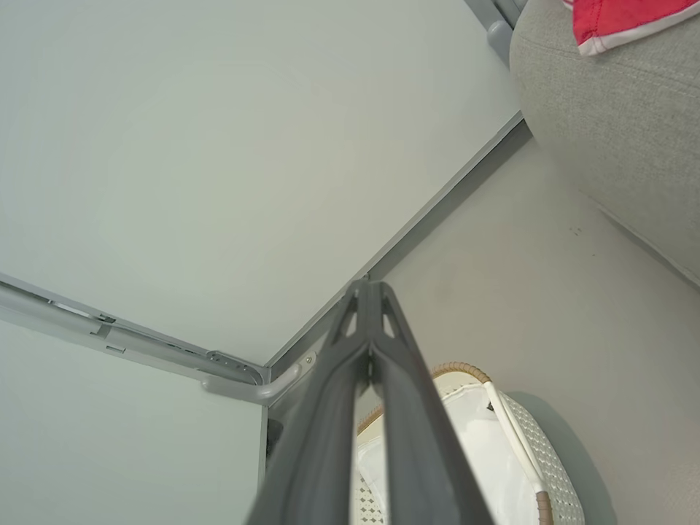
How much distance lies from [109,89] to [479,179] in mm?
741

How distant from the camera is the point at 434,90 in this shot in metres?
0.68

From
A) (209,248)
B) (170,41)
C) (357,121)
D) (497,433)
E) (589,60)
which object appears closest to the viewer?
(589,60)

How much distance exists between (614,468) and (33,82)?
39.02 inches

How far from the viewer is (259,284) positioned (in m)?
0.88

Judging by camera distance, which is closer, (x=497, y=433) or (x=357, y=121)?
(x=497, y=433)

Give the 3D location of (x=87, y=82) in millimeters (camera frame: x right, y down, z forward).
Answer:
(-425, -292, 589)

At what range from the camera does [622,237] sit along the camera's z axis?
51.5 cm

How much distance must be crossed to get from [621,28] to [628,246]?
0.38m

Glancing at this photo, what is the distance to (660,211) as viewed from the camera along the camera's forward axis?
0.27m

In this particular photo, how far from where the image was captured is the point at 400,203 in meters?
0.80

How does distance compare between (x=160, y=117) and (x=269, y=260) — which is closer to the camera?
(x=160, y=117)

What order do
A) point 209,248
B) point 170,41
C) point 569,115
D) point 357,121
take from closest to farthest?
point 569,115
point 170,41
point 357,121
point 209,248

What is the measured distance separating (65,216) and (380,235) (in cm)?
65.5

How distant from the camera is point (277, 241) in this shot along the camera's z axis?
821mm

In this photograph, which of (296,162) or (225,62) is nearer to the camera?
(225,62)

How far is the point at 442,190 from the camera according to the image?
0.80 metres

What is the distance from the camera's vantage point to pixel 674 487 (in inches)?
13.25

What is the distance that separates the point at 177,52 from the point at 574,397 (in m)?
0.80

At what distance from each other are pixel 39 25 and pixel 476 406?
850 millimetres

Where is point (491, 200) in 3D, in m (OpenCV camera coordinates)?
(0.304, -0.134, 0.772)

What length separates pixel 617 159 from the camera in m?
0.28

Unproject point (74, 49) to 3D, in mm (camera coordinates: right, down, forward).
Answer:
(-424, -329, 560)
